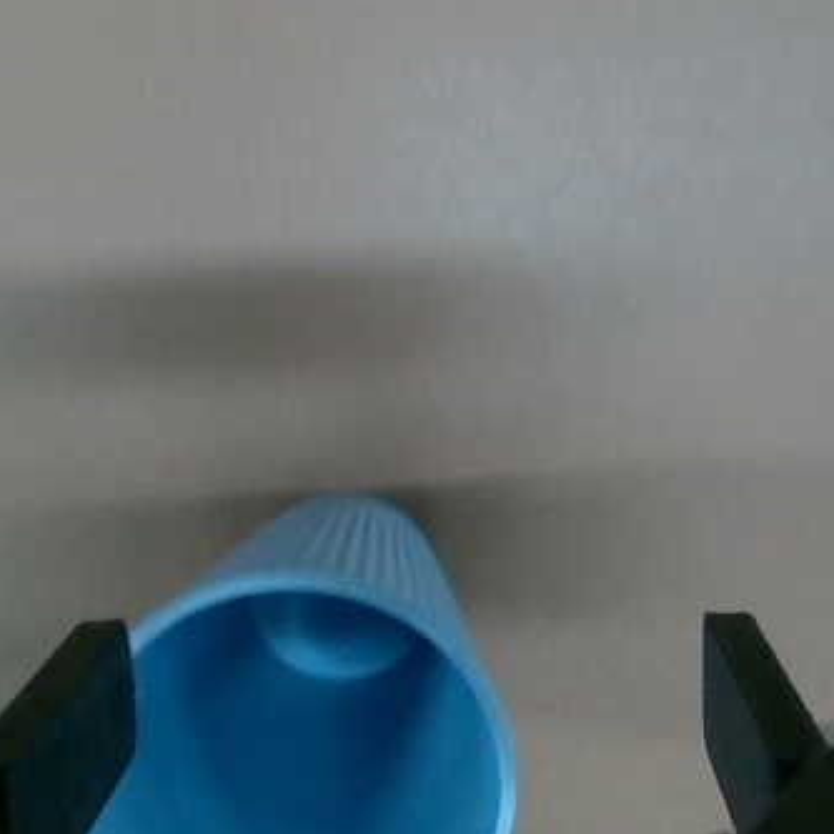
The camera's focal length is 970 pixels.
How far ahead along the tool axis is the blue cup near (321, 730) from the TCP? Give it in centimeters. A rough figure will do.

~8 cm

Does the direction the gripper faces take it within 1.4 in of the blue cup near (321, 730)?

no

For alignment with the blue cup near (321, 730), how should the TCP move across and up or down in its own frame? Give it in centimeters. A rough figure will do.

left: 3 cm, down: 7 cm

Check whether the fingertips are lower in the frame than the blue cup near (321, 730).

no

